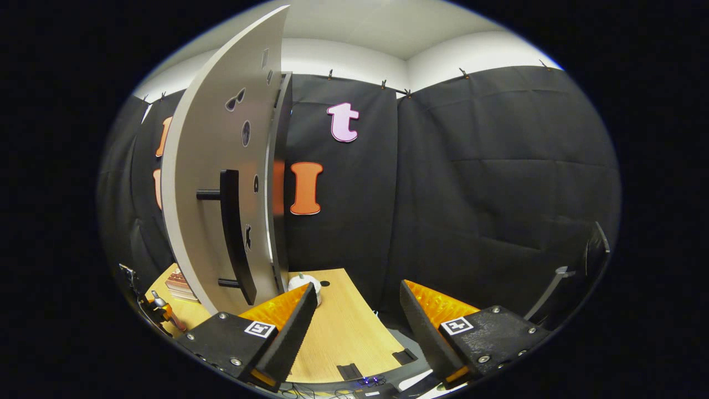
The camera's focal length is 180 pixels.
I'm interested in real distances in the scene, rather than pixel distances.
How far off is point (x=475, y=258) from point (x=464, y=208)?
Answer:
roughly 25.0 cm
How far off is point (x=304, y=278) from point (x=348, y=200)?
Answer:
roughly 52.5 cm
How far off is point (x=462, y=102) from point (x=340, y=117)?
Answer:
roughly 66.9 cm
So how far away from us is point (x=462, y=102) in this picture?
Answer:
roughly 60.5 cm
Which of these two is further from the camera: point (x=304, y=278), point (x=348, y=200)?
Answer:
point (x=348, y=200)
Out of point (x=451, y=240) and point (x=475, y=258), which is closer in?
Answer:
point (x=475, y=258)
From the camera, how far is point (x=340, y=117)?
Answer:
roughly 89.1 cm
